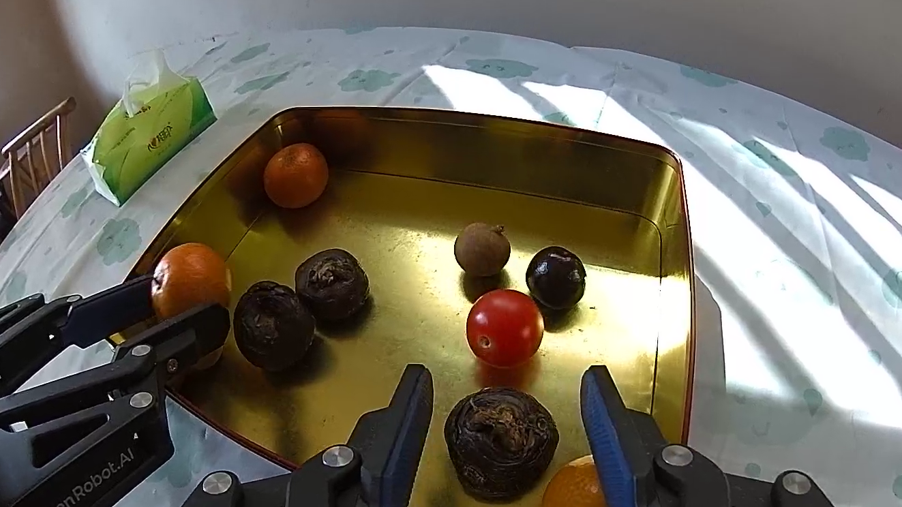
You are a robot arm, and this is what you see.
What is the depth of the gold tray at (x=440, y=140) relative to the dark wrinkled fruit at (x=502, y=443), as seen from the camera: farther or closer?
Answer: Farther
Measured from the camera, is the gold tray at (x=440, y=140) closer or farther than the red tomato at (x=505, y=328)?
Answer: Farther
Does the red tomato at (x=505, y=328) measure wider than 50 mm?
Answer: No
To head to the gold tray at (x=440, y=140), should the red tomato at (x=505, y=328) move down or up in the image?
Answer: Up
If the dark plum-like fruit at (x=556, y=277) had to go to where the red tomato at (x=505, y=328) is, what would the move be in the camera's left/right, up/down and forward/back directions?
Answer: 21 mm left / 18 mm down / 23 mm back
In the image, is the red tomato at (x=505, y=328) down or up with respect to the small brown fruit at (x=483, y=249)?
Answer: Down
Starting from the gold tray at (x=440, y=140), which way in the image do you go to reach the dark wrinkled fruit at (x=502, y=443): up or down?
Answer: Down
